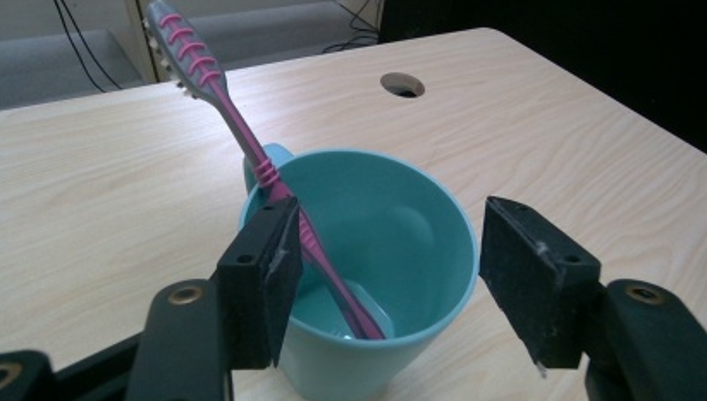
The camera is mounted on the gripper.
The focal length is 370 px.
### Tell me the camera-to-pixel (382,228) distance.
188 millimetres

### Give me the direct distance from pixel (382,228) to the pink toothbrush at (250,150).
83 millimetres

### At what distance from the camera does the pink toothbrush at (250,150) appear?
129 millimetres

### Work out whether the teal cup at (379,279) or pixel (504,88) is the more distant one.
pixel (504,88)

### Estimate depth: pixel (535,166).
346 millimetres

